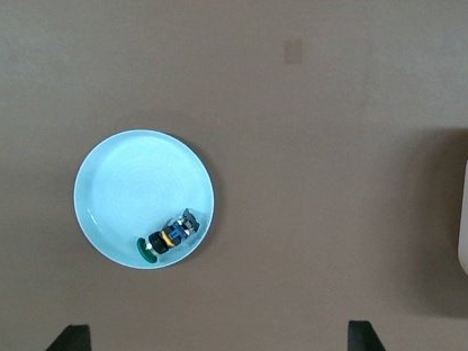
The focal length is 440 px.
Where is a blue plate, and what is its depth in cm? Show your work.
Location: (140, 178)
Opposite edges: (74, 199), (213, 199)
Size in the image = 213 − 74 = 139 px
Real size ≈ 18.5 cm
Depth = focal length × real size ÷ size in the image = 440 × 18.5 ÷ 139 = 58.6 cm
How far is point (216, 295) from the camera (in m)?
0.598
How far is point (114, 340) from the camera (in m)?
0.614
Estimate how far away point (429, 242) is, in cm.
57.6
